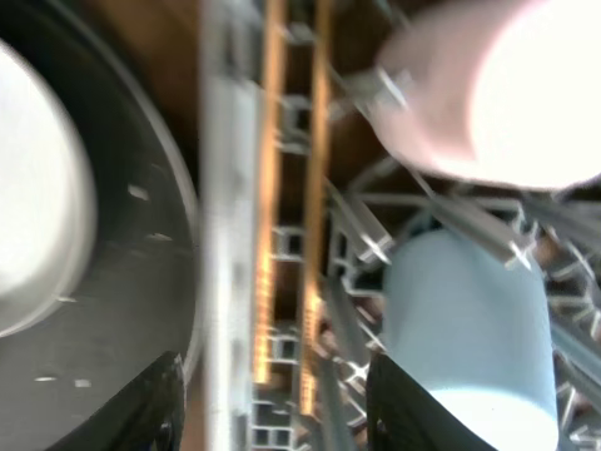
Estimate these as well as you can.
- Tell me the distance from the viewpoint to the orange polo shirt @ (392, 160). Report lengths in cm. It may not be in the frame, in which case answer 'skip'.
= skip
